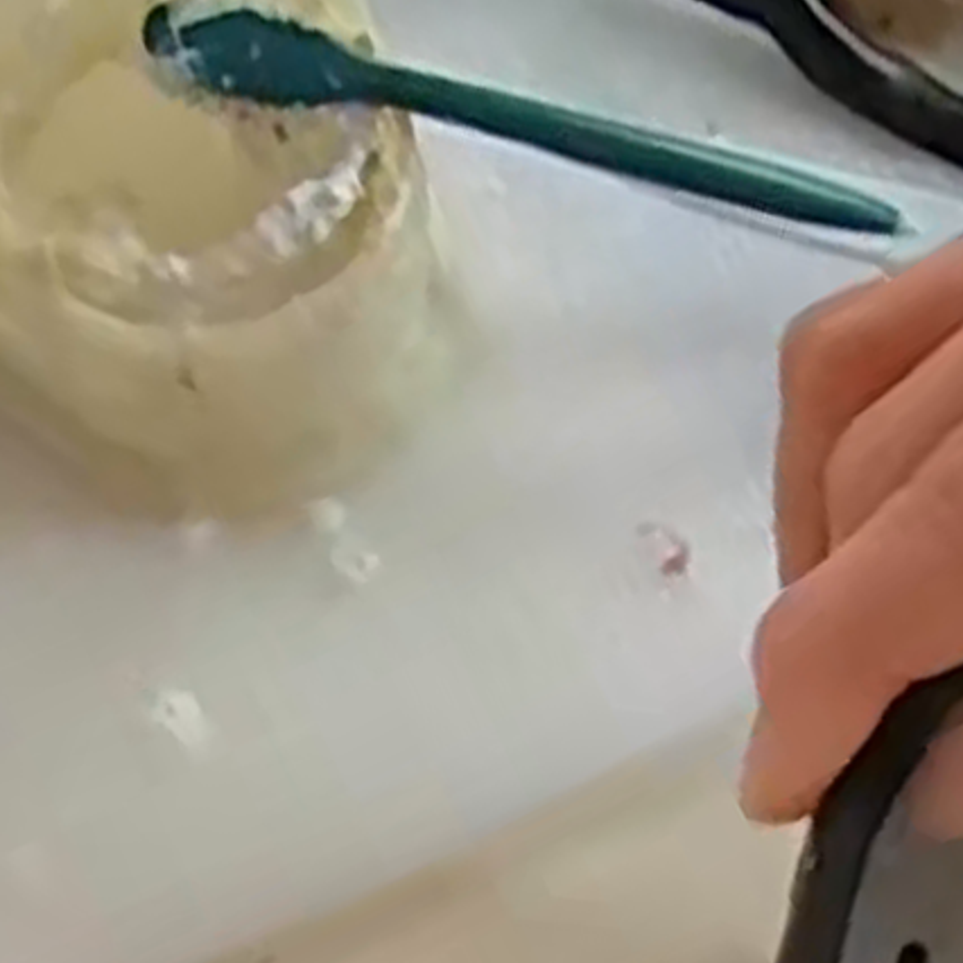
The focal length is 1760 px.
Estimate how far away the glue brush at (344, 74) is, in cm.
28.0
